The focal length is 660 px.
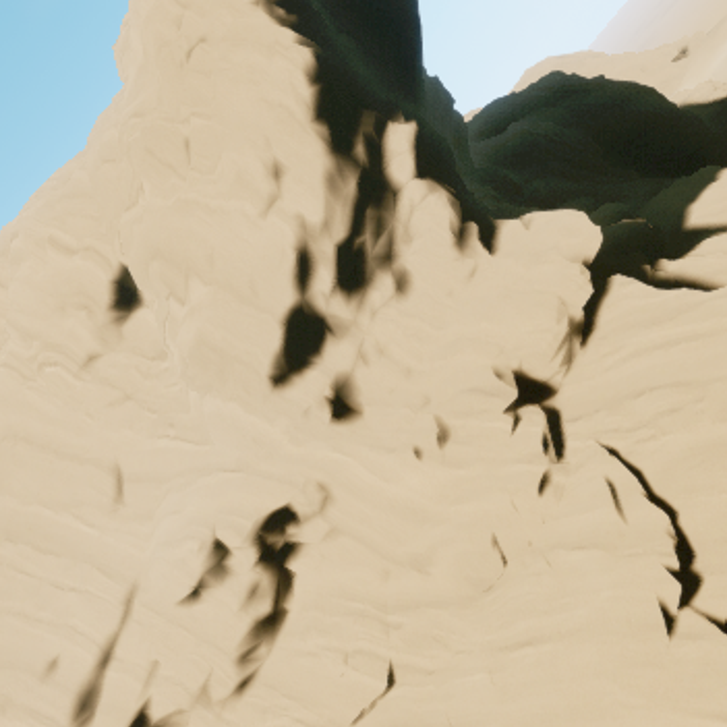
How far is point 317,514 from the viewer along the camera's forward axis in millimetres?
23261

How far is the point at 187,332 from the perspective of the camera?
2314 centimetres

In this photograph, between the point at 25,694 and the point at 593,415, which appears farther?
the point at 25,694

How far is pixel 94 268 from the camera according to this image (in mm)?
27955

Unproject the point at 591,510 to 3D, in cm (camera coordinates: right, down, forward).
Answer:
(607, 376, 1799)

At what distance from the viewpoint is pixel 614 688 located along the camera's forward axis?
1589cm

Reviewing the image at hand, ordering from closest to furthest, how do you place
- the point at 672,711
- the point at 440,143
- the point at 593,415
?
the point at 672,711
the point at 593,415
the point at 440,143

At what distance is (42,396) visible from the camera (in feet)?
100

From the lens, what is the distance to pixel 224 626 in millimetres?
24390

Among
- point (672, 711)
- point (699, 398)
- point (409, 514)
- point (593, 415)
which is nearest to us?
point (672, 711)

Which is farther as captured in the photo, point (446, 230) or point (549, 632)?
point (446, 230)

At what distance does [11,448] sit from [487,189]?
82.6 ft

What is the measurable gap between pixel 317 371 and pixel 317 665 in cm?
938

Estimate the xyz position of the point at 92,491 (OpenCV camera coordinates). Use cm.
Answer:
(-1057, 476, 2806)

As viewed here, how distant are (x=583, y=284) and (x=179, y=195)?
13.7 m

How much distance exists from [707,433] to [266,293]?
44.9 ft

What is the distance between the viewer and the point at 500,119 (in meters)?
52.1

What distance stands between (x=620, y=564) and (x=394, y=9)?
894 inches

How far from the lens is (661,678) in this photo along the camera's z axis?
15320 millimetres

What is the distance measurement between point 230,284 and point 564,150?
29078 millimetres

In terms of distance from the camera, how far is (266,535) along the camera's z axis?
2319 centimetres

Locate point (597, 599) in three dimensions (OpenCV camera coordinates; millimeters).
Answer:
(5676, 5531, 16672)

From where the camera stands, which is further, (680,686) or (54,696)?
(54,696)
